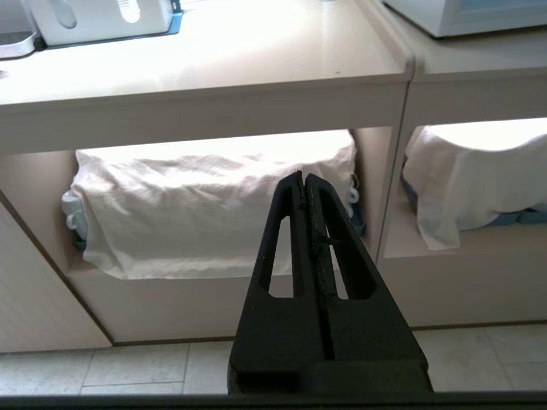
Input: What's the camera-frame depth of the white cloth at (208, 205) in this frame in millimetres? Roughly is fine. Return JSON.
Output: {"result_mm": 923}
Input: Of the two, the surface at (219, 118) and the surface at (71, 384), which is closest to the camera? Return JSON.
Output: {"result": "surface at (219, 118)"}
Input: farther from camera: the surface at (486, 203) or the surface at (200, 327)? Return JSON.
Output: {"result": "surface at (200, 327)"}
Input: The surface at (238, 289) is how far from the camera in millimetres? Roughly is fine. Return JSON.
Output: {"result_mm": 1011}
